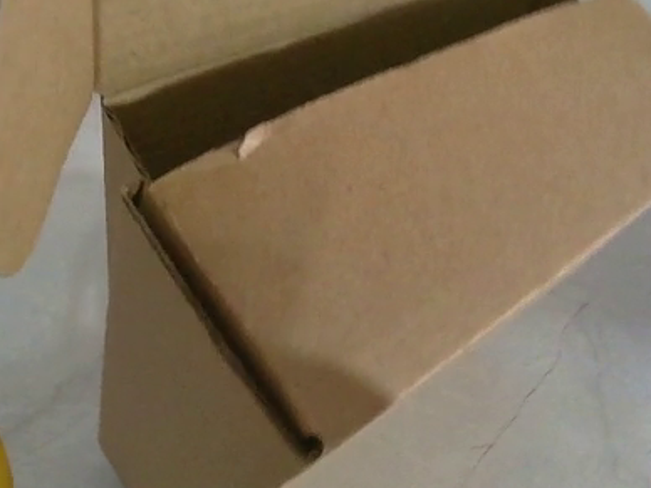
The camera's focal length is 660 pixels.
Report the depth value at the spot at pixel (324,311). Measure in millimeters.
It's 100 mm away.
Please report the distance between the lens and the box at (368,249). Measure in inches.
Estimated at 4.2 in.
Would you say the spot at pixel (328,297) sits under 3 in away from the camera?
no
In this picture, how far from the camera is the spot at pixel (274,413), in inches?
The camera is 3.8 in from the spot at pixel (274,413).
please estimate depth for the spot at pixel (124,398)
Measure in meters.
Estimated at 0.166 m.
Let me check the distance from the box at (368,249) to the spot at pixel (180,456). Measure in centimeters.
7.5 cm or so.
